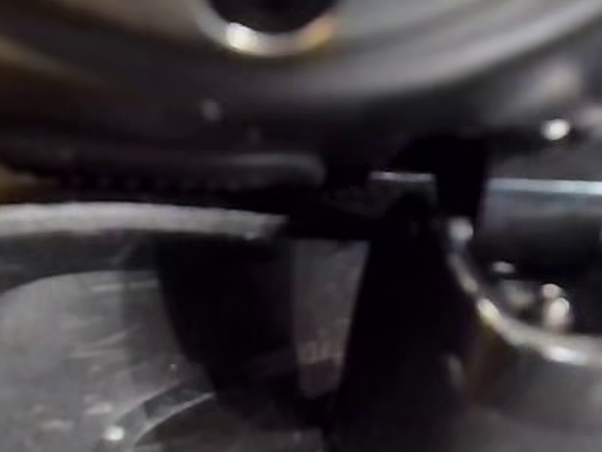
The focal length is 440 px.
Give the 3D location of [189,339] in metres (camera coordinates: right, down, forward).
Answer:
(-0.022, 0.023, 0.085)

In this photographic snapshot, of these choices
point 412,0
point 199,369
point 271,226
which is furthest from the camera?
point 199,369

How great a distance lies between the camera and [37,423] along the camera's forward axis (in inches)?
3.36

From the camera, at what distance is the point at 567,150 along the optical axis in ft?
0.154

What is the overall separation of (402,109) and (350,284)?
4.1 cm

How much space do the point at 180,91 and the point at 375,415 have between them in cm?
4.4

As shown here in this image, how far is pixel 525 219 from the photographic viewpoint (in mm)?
46

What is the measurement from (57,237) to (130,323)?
0.026 m

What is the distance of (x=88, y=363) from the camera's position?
8.5 centimetres

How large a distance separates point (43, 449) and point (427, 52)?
0.103 m

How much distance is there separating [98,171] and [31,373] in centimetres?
5.4

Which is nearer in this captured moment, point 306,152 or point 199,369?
point 306,152

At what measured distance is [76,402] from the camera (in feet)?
0.285

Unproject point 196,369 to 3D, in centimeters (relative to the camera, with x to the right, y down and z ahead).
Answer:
(-2.2, 3.0, 8.7)

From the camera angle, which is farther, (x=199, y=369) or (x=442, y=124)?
(x=199, y=369)

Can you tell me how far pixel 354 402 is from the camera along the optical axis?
0.060 m

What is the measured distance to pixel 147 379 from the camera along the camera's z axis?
0.088 m

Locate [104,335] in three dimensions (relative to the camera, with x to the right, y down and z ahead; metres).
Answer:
(-0.039, 0.022, 0.083)

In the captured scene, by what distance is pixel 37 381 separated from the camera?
0.083 metres

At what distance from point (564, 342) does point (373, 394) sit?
2.4 centimetres

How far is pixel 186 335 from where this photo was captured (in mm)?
84

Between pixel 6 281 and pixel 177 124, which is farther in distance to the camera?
pixel 6 281

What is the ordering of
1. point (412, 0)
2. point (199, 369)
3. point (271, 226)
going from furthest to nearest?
point (199, 369)
point (271, 226)
point (412, 0)
